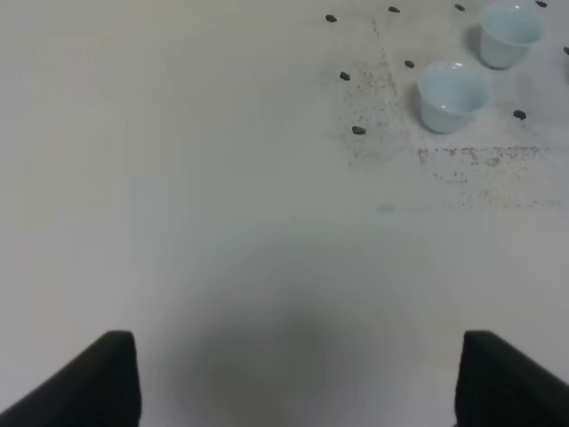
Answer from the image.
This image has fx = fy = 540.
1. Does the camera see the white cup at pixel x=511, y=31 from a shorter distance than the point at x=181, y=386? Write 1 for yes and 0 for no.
0
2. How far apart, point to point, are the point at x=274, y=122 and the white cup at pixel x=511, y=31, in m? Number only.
0.221
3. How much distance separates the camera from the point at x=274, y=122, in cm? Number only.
42.6
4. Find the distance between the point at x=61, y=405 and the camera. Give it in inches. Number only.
3.4
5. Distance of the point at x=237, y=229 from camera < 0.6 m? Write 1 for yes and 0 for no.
1
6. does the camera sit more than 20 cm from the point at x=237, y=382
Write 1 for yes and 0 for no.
1
